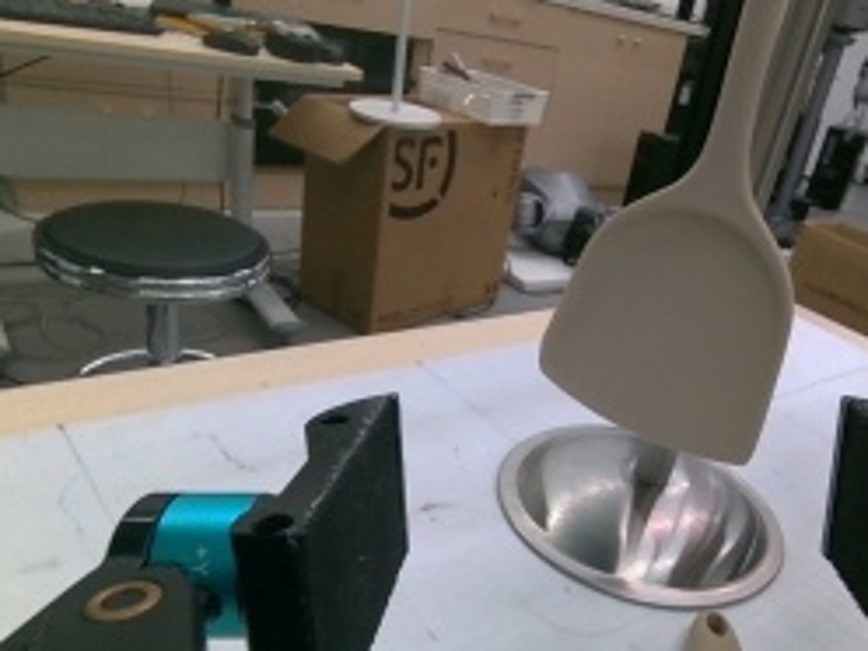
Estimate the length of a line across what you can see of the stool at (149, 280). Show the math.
Physical size: about 25.3 cm
Edge pixels: (81, 289), (268, 266)
Apparent size = sqrt((268 - 81)^2 + (289 - 266)^2) = 188 px
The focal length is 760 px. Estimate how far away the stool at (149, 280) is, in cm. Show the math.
Distance = focal length * physical size / apparent size = 760 * 25.3 / 188 = 102.3 cm
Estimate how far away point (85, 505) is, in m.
0.317
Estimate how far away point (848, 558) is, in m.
0.100
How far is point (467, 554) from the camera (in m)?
0.339
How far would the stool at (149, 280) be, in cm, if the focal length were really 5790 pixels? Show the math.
Distance = focal length * physical size / apparent size = 5790 * 25.3 / 188 = 779.2 cm
